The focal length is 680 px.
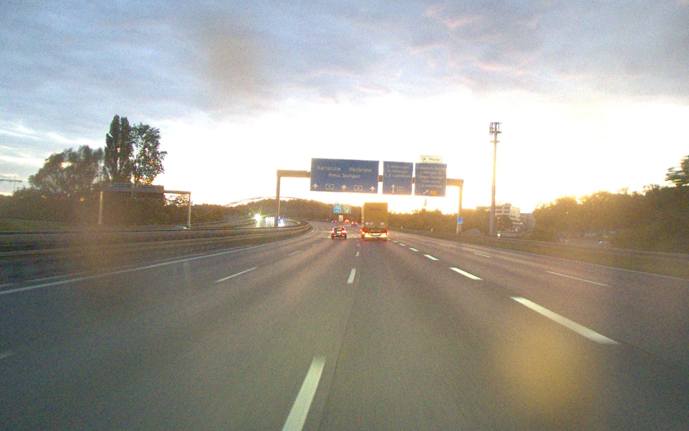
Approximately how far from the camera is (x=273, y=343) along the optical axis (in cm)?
912

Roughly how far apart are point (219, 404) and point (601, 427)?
10.4ft

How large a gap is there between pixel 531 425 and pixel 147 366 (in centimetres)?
429

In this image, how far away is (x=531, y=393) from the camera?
632 cm

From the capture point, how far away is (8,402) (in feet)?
20.1

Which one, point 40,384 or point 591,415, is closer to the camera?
point 591,415

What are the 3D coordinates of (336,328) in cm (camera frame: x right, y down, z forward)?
(-12, 163, 1037)

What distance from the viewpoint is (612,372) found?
7345 mm

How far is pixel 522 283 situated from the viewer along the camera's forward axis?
19.2 metres

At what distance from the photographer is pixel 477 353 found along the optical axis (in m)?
8.31

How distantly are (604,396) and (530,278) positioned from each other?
15293mm

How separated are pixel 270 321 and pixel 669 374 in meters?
6.28

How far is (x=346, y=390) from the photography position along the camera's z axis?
638 centimetres

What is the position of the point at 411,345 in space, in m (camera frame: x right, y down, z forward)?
(0.87, 1.62, 8.90)

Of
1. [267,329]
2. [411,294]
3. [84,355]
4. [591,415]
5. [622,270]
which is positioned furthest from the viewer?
[622,270]

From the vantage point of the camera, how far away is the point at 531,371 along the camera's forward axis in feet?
24.1

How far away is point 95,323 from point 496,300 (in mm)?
8054

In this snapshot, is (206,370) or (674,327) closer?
(206,370)

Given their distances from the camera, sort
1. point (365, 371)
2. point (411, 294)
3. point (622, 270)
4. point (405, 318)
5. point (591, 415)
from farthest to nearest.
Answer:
point (622, 270), point (411, 294), point (405, 318), point (365, 371), point (591, 415)

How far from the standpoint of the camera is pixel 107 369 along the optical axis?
24.3 feet

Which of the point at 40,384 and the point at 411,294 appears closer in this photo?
the point at 40,384

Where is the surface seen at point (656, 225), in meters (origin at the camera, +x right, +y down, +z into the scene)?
(16.77, 0.49, 36.11)

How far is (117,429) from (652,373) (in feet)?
17.8
